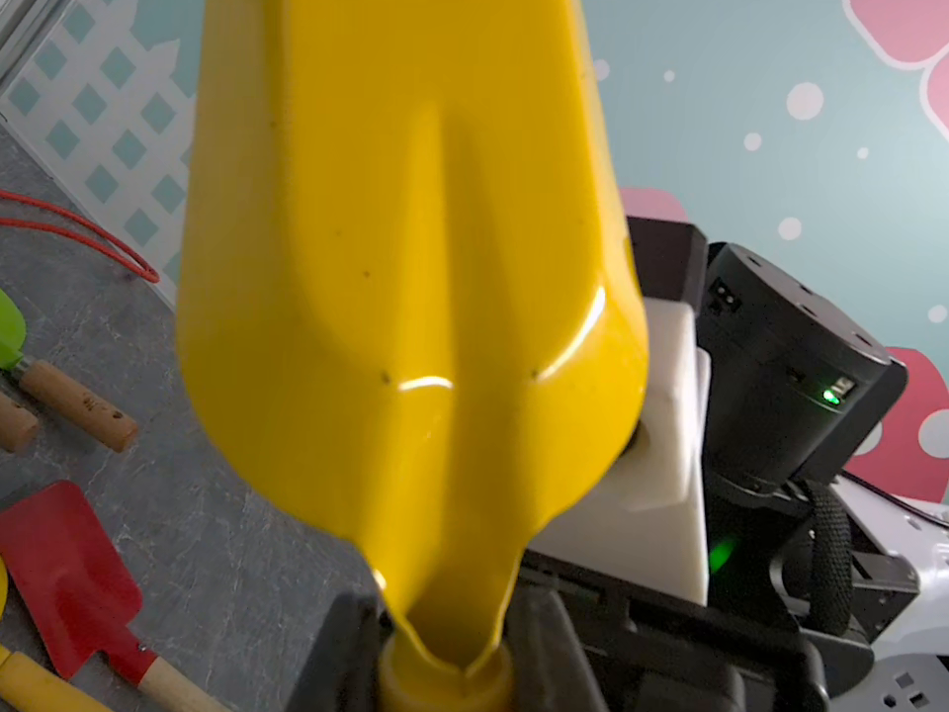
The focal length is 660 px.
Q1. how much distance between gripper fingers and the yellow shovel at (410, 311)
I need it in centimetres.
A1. About 5.3 centimetres from the yellow shovel at (410, 311).

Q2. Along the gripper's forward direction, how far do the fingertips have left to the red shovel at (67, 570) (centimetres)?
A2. Estimated 20.7 centimetres.

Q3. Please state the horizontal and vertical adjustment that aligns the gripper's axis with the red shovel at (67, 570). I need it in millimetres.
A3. You'd move 216 millimetres to the left and 238 millimetres down.

